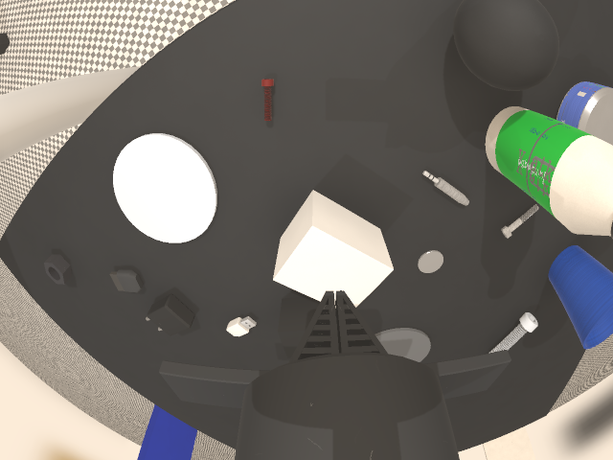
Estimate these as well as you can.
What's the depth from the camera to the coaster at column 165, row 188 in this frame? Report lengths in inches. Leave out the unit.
8.2

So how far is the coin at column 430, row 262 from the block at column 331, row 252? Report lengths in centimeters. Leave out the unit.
11.5

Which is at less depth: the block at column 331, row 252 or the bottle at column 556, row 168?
bottle

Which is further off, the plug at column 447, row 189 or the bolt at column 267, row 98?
plug

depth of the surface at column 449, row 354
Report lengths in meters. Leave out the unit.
0.322

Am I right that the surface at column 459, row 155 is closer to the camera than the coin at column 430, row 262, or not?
yes

